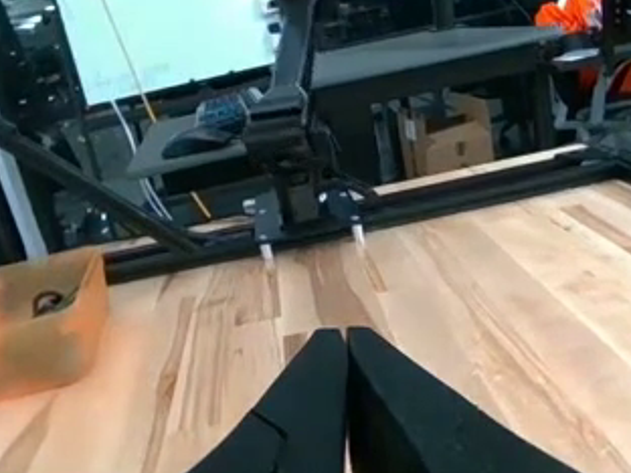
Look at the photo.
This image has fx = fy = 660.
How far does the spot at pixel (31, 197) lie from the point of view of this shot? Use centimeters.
about 370.2 centimeters
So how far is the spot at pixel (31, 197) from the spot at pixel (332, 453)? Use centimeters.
about 399.2 centimeters
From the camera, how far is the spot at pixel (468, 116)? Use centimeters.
about 331.8 centimeters
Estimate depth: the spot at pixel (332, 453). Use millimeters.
about 65 millimeters
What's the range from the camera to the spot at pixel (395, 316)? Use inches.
about 21.5 inches
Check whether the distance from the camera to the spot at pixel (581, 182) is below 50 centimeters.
nope
